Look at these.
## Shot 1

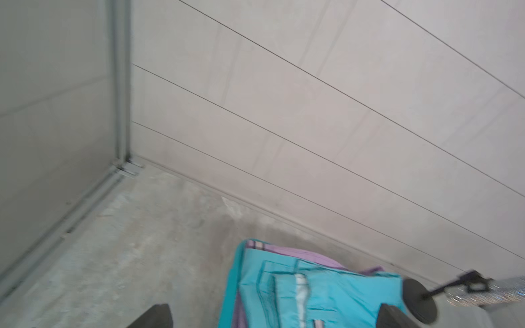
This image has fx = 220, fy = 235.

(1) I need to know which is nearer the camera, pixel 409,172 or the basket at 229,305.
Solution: The basket at 229,305
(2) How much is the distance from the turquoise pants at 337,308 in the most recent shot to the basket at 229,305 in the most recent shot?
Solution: 17.5 centimetres
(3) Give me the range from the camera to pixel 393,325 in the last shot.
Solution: 7.6 centimetres
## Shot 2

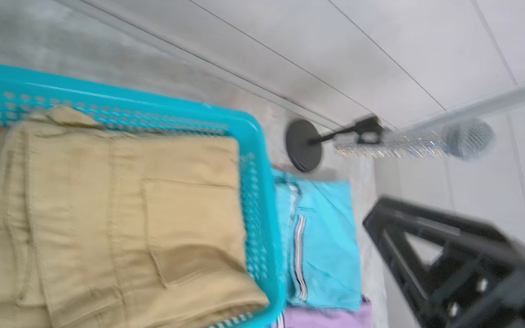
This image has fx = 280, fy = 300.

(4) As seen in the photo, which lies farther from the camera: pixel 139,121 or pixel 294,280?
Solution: Pixel 294,280
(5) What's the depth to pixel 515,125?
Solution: 62.4 centimetres
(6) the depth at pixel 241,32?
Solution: 45.9 centimetres
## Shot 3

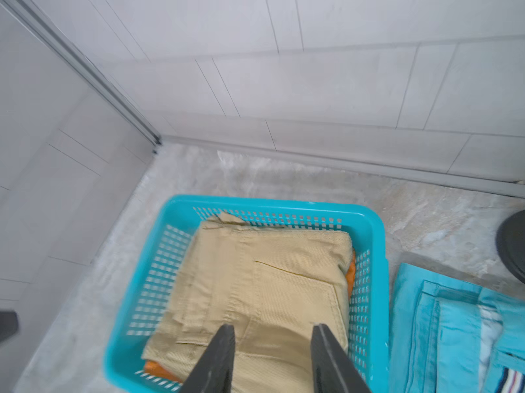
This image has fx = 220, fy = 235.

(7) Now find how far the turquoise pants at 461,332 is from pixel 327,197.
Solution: 25.0 centimetres
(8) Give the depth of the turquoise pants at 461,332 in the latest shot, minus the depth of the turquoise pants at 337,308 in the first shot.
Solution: -9.4 centimetres
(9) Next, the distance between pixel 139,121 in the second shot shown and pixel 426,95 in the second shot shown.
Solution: 58.4 centimetres
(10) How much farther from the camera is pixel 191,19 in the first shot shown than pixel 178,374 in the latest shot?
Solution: 13.7 centimetres
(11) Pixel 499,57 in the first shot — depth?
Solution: 34.0 centimetres
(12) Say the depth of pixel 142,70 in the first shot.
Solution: 48.1 centimetres
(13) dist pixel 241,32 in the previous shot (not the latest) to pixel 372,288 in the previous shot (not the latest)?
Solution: 60.8 centimetres
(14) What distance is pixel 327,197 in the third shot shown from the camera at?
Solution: 40.9 centimetres
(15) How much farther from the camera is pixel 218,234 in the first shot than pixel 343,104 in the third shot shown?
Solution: 13.9 centimetres
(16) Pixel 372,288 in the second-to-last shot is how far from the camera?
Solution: 66.8 centimetres
